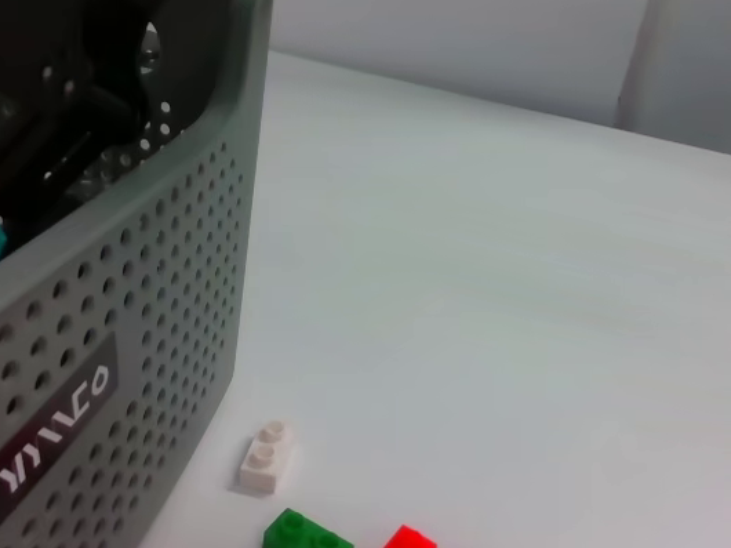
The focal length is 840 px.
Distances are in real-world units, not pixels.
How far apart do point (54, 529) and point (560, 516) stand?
0.688 ft

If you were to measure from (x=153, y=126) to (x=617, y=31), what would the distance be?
0.53 meters

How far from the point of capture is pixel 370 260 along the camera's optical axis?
0.51 meters

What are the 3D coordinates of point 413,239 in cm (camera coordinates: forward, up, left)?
(54.1, 2.2, -3.1)

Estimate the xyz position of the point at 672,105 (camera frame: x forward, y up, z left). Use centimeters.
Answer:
(79.0, 15.7, -28.6)

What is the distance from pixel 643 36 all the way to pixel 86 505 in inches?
26.60

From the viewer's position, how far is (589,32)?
0.77m

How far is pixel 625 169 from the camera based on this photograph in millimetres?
687

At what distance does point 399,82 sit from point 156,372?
0.58 metres

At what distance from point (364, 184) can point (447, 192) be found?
6.0cm

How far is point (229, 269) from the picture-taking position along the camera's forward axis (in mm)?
329

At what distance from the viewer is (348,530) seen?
1.095ft

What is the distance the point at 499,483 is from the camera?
367mm

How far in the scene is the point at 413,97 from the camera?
2.526ft

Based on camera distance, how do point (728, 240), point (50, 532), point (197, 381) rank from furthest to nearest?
point (728, 240) → point (197, 381) → point (50, 532)

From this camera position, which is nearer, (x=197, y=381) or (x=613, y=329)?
(x=197, y=381)

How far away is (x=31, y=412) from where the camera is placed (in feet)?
0.67

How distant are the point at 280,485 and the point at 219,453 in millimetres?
31

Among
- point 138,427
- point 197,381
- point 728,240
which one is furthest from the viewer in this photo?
point 728,240

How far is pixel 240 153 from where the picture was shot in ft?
1.01

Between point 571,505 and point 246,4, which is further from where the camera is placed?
point 571,505

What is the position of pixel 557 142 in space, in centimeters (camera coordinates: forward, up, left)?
(71.8, 11.2, -16.4)
